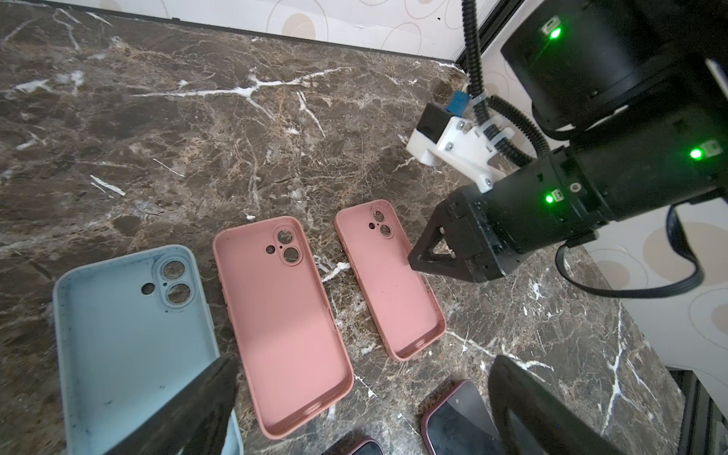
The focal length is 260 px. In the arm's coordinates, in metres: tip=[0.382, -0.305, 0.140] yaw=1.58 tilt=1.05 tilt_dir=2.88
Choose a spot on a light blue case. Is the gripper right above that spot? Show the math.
Light blue case: pixel (126, 334)
Going straight down, the gripper lands at: (287, 381)
Gap right in the image ≈ -0.107 m
Gap up in the image ≈ 0.025 m
Image right, in the arm's axes = (cos(yaw), sin(yaw)) = (cos(1.58), sin(1.58)) = (-0.009, 1.000)
Image up, in the arm's axes = (-sin(yaw), cos(yaw)) = (-1.000, -0.009)
Move = gap right × image right + gap up × image up = -0.107 × (-0.009, 1.000) + 0.025 × (-1.000, -0.009) = (-0.024, -0.107) m
New position = tip + move = (0.382, -0.305) + (-0.024, -0.107) = (0.358, -0.412) m
Distance to move = √((-0.024)² + (-0.107)²) = 0.110 m
Lined up (within 0.02 m)? 0.110 ≥ 0.02, so no
